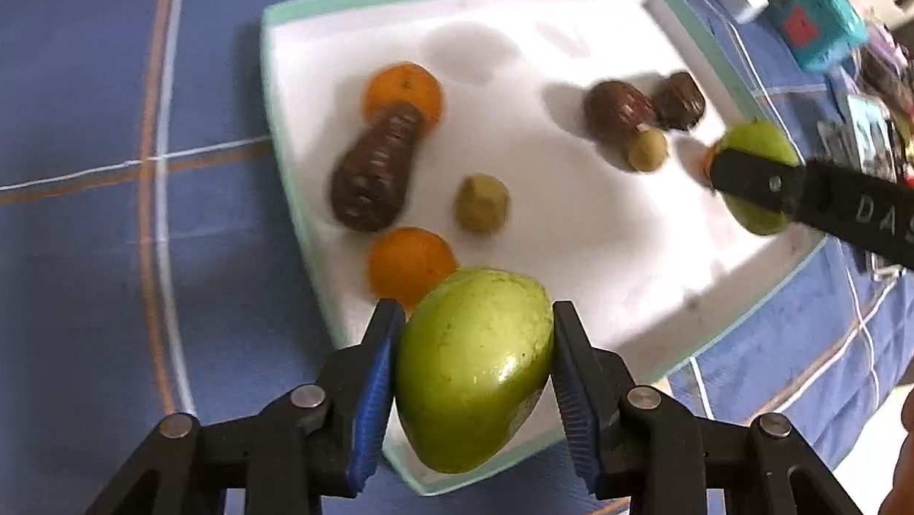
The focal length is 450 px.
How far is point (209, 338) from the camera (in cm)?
15.6
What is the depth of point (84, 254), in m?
0.151
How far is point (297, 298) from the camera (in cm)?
17.3
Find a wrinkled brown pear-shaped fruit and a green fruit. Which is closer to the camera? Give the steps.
Wrinkled brown pear-shaped fruit: at (370, 180), depth ≈ 16.8 cm
Green fruit: at (476, 343), depth ≈ 9.1 cm
Compare the depths: 9.1 < 16.8
Closer: green fruit
